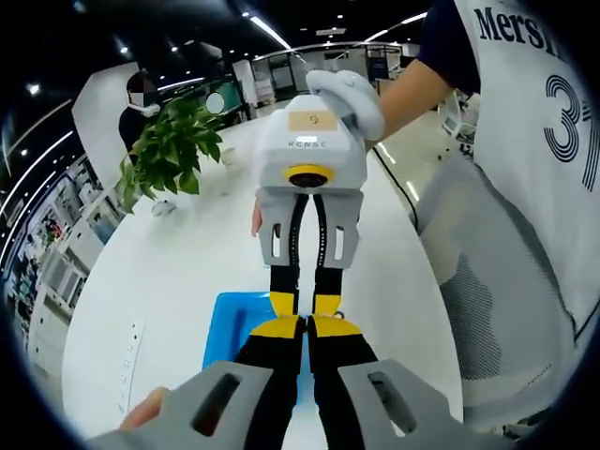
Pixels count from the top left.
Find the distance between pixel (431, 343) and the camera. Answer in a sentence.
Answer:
The depth of pixel (431, 343) is 0.198 metres.
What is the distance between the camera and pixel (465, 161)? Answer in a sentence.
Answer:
From the viewpoint of this photo, pixel (465, 161) is 0.239 metres away.
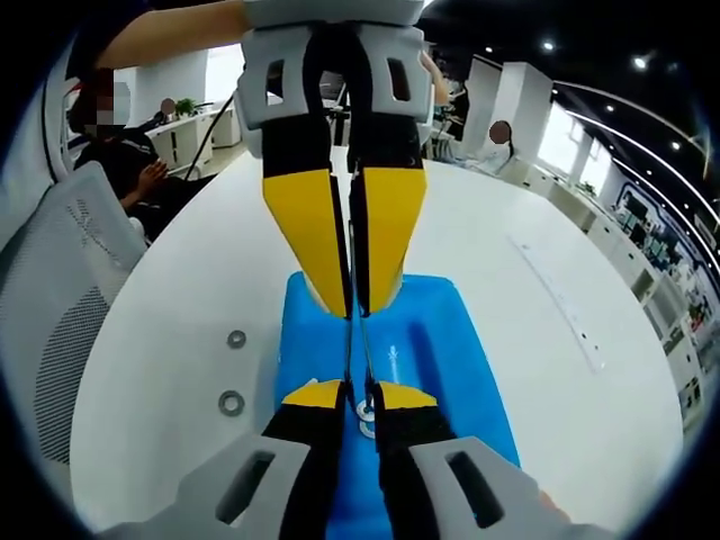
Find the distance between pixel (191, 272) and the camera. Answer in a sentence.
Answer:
The depth of pixel (191, 272) is 0.207 metres.
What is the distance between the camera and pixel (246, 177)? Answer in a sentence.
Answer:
From the viewpoint of this photo, pixel (246, 177) is 0.407 metres away.
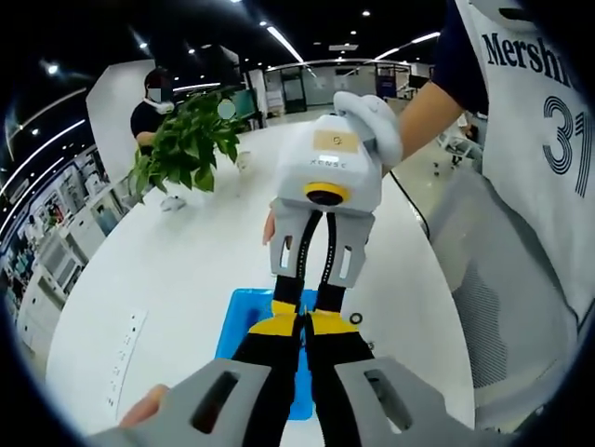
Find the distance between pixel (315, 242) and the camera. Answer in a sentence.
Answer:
The depth of pixel (315, 242) is 0.392 metres.
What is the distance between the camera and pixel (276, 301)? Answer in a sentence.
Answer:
From the viewpoint of this photo, pixel (276, 301) is 0.155 metres away.
